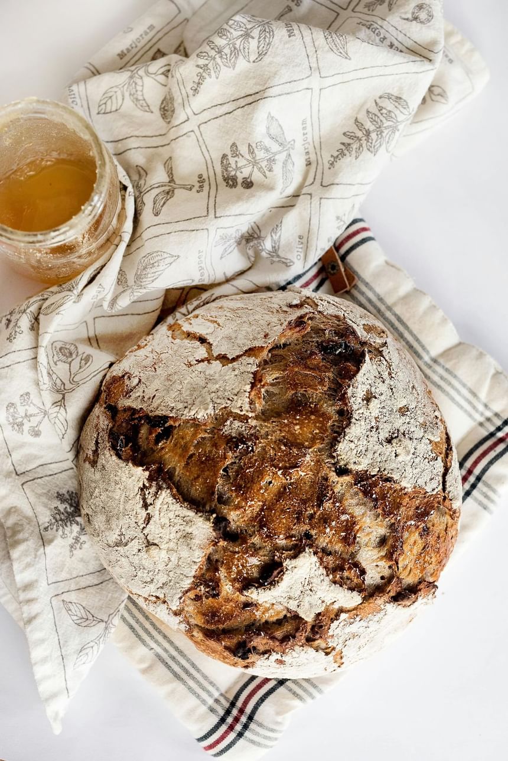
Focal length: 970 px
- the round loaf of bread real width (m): 0.230
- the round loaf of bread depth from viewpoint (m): 0.566
